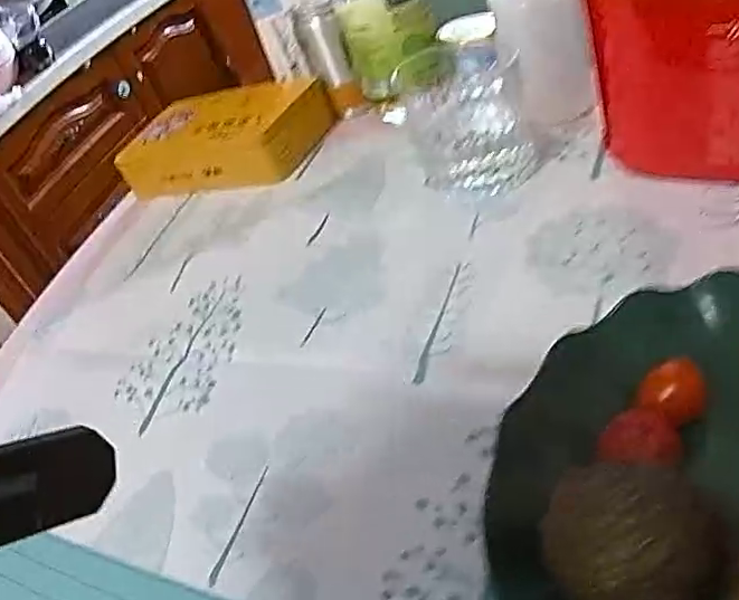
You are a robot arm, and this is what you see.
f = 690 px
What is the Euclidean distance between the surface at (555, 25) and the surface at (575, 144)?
91 millimetres
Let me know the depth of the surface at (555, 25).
453 millimetres
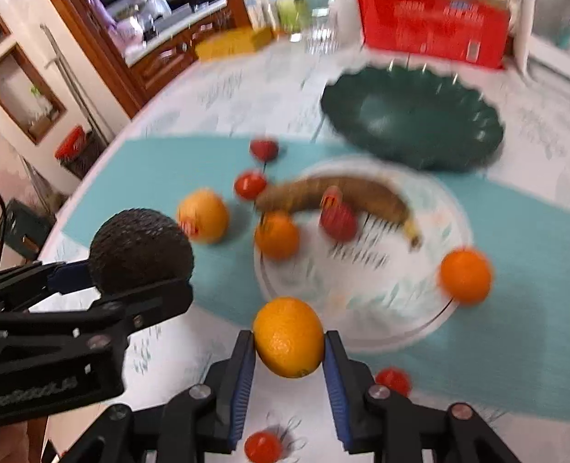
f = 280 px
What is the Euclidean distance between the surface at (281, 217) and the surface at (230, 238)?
70 millimetres
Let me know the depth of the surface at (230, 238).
284 millimetres
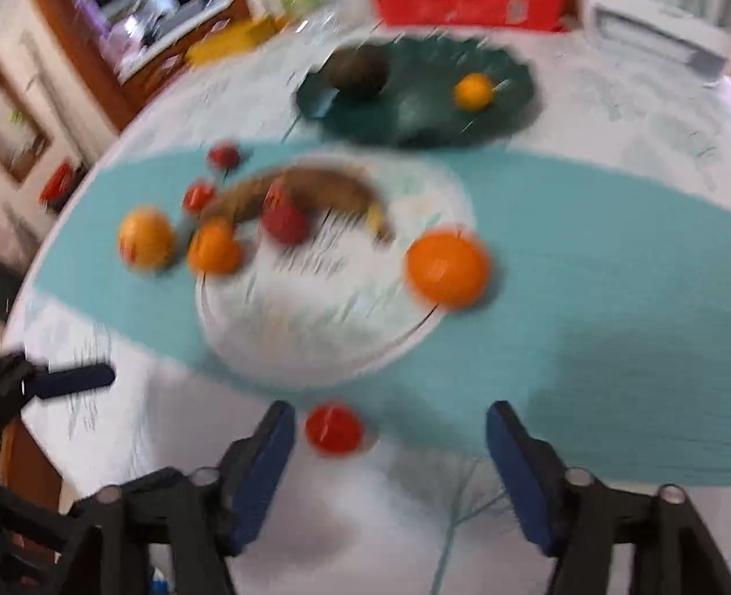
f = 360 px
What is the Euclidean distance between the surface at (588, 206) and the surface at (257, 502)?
260 millimetres
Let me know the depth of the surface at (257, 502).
80 millimetres
